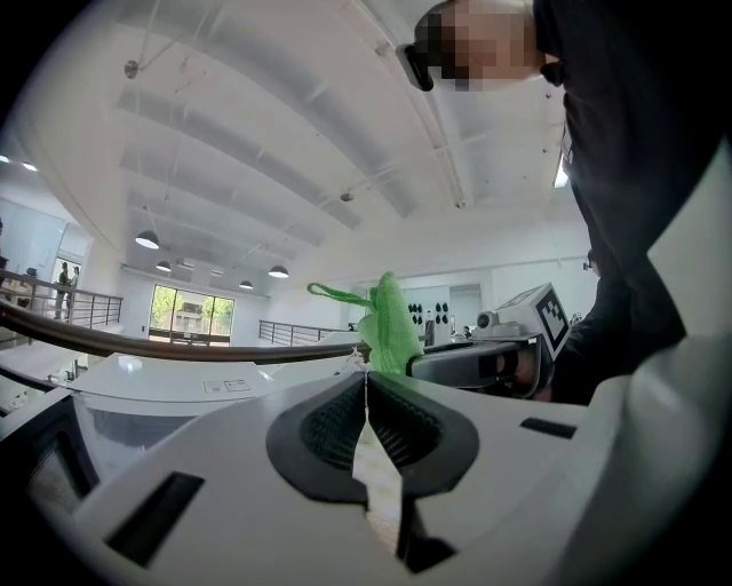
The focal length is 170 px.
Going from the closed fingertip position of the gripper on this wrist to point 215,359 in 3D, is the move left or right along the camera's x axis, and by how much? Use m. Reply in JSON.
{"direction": "left", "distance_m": 0.535}

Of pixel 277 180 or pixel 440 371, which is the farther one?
pixel 277 180

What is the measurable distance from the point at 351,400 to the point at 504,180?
3657 mm

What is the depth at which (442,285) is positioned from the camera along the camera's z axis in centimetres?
468.2

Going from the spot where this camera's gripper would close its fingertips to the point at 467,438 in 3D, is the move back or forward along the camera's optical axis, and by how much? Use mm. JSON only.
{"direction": "back", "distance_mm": 68}

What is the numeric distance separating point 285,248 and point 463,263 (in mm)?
4805

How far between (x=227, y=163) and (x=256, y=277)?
417.6cm

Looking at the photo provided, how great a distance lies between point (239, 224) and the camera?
12.074 feet

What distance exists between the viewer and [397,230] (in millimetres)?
3728

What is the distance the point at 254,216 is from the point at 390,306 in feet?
15.053

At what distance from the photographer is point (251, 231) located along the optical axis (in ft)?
13.109

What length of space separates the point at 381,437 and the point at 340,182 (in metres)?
3.541

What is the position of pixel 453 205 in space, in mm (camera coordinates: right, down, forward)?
(1759, -1685, 3020)

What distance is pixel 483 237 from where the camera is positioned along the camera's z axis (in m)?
2.736

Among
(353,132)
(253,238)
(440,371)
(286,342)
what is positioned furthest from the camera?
(286,342)

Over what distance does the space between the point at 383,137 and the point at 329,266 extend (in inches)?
129.99

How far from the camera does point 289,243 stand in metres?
4.692

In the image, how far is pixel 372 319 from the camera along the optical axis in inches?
5.76

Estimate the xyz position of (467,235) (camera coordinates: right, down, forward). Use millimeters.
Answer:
(1930, -1038, 2909)

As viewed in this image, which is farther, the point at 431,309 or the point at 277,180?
the point at 431,309

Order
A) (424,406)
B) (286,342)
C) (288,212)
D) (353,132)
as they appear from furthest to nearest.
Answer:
(286,342)
(288,212)
(353,132)
(424,406)

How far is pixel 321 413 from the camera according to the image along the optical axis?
0.066m

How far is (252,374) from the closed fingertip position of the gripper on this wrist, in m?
0.442

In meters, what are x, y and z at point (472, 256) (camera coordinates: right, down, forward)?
(1.950, -0.600, 2.802)

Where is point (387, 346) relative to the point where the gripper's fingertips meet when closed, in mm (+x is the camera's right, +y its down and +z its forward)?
(10, -7, 28)

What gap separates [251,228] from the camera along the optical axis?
386.5 centimetres

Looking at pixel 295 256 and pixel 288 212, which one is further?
pixel 295 256
